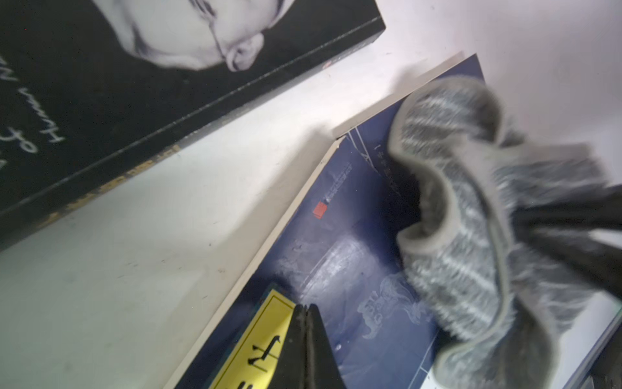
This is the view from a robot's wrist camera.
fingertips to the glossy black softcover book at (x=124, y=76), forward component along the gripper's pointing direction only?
3.2 cm
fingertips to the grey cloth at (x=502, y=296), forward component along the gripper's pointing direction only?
1.2 cm
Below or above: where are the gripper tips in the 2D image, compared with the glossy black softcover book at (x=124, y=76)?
below
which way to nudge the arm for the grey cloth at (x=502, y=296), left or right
right
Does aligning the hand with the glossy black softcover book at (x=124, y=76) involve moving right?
no
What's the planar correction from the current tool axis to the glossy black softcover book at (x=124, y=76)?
7.1 cm to the left / 8.7 cm up
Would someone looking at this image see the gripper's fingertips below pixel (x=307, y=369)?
no
